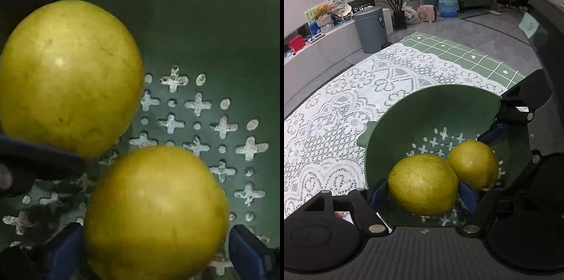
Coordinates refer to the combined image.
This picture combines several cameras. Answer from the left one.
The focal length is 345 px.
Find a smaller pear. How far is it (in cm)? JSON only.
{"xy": [156, 217], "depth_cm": 11.6}
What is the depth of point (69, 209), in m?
0.18
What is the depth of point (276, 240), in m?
0.17
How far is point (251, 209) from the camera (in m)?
0.19
